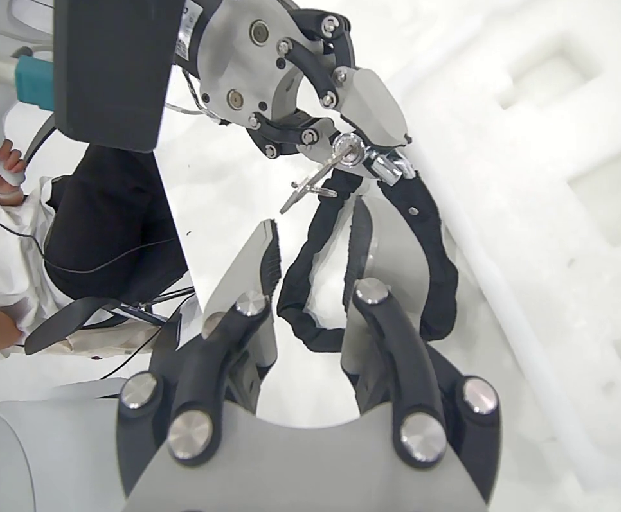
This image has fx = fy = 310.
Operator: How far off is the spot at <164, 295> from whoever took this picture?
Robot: approx. 86 centimetres
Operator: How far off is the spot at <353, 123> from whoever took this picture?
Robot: approx. 15 centimetres
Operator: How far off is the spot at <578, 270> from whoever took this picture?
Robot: approx. 17 centimetres
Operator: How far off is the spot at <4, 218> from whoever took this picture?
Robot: approx. 65 centimetres
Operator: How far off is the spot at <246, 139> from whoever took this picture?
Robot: approx. 38 centimetres
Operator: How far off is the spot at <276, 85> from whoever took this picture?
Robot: approx. 16 centimetres
